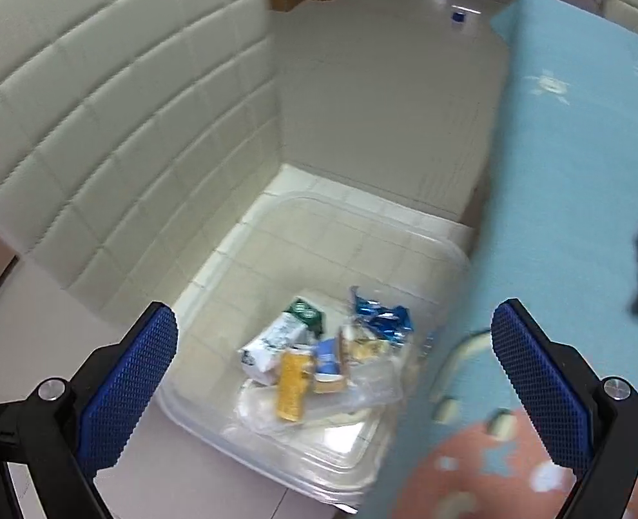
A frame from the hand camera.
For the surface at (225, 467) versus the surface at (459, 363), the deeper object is the surface at (225, 467).
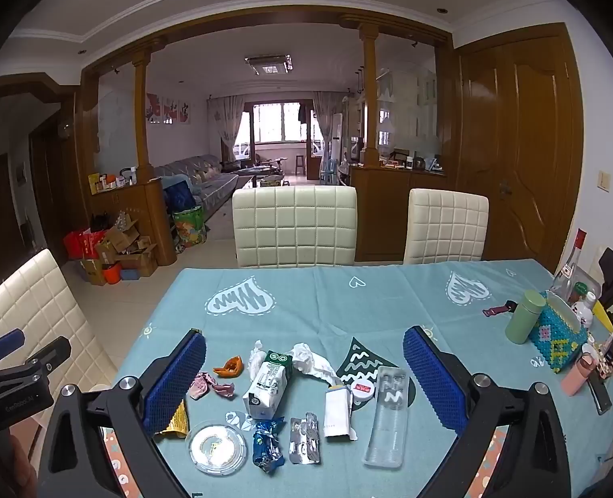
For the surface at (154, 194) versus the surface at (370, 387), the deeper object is the surface at (154, 194).
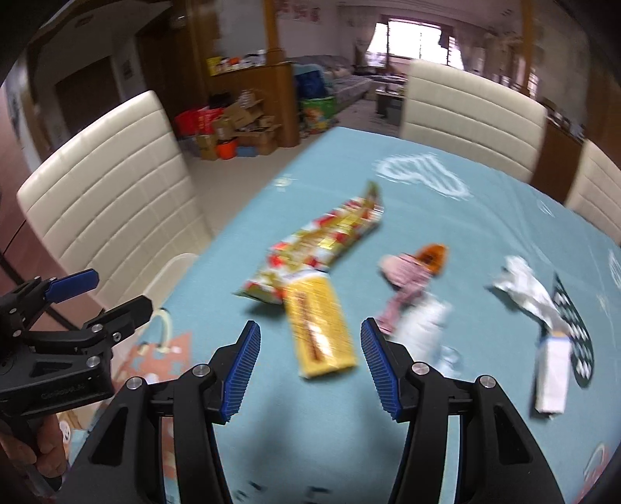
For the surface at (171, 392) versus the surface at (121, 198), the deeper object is the surface at (121, 198).
